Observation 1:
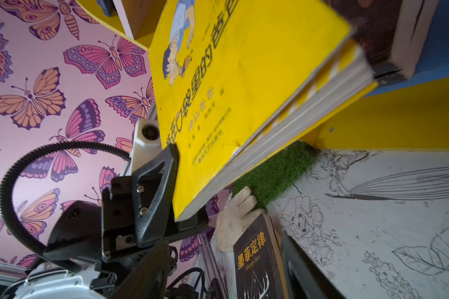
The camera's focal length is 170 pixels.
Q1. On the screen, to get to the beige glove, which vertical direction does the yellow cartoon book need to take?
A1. down

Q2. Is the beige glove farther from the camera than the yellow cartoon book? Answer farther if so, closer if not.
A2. farther

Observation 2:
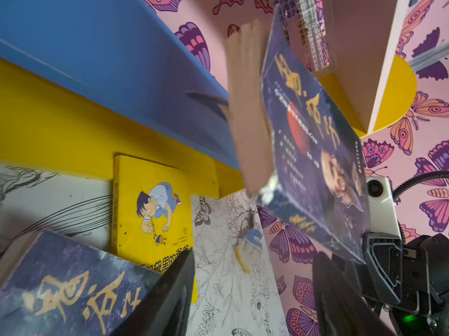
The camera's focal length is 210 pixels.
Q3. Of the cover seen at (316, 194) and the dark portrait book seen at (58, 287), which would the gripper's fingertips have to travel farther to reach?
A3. dark portrait book

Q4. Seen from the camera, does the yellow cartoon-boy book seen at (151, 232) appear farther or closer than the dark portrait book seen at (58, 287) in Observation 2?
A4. farther

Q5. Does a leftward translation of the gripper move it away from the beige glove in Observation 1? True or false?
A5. True

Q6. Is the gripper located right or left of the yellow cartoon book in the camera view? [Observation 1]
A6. left

